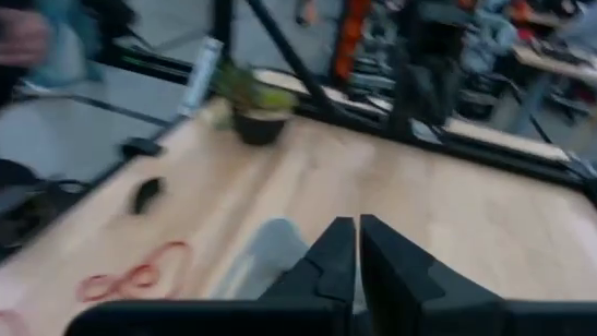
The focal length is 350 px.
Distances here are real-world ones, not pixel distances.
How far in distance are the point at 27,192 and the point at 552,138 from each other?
3289 mm

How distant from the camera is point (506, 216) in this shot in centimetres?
52.1

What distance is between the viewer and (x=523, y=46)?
200.0 cm

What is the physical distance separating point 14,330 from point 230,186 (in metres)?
0.257

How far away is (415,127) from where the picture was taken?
66.6cm

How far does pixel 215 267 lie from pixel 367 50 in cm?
207.4

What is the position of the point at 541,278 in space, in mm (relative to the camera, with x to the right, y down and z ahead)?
(309, 140, 426)

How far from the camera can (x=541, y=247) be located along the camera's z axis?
18.76 inches

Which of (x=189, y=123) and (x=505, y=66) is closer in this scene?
(x=189, y=123)

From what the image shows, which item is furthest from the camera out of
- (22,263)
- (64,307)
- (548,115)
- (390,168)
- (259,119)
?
(548,115)

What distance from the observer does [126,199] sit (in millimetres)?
438

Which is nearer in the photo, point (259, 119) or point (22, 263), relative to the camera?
point (22, 263)

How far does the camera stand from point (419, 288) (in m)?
0.060

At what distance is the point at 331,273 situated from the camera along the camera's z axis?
68mm

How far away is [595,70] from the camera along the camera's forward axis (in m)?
1.878

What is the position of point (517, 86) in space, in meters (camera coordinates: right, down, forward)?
(1.427, -0.529, 2.201)

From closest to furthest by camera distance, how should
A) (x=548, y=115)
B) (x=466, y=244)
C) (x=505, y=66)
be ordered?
1. (x=466, y=244)
2. (x=505, y=66)
3. (x=548, y=115)

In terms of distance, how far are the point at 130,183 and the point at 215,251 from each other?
0.517 feet

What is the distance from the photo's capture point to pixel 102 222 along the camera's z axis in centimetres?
40.4

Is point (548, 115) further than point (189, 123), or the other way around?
point (548, 115)

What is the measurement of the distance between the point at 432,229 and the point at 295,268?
17.65 inches

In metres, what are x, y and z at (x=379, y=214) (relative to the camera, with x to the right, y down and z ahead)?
(0.112, 0.064, 0.483)

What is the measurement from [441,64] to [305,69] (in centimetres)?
31.7
